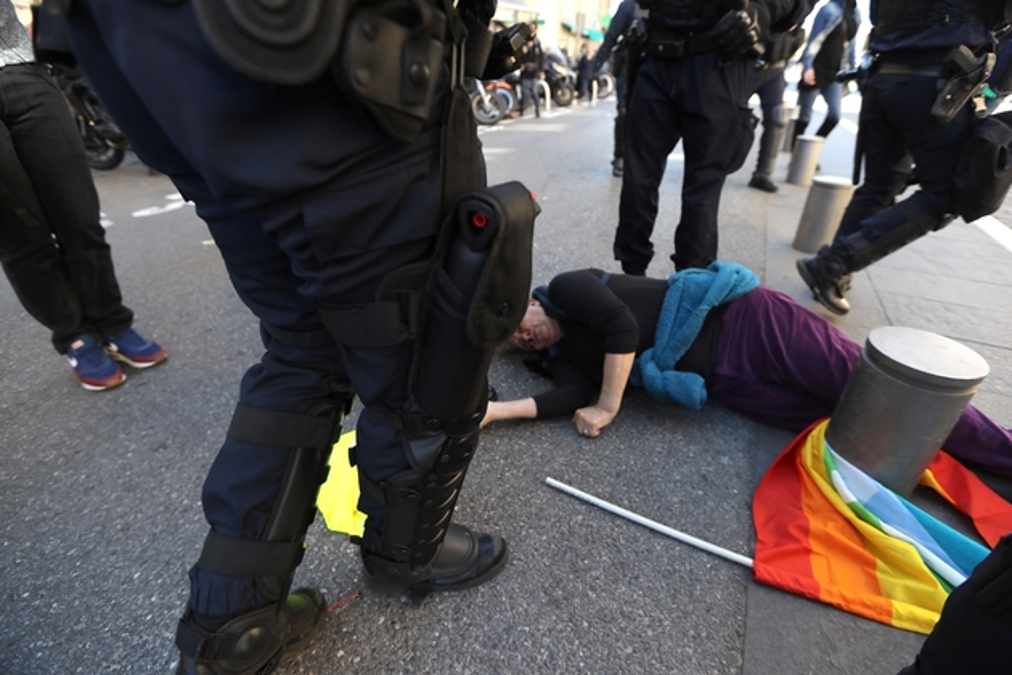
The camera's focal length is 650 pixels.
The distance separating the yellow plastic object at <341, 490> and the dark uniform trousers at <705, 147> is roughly 6 ft.
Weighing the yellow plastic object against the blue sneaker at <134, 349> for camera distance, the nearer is the yellow plastic object.
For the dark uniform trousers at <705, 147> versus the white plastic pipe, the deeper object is the dark uniform trousers.
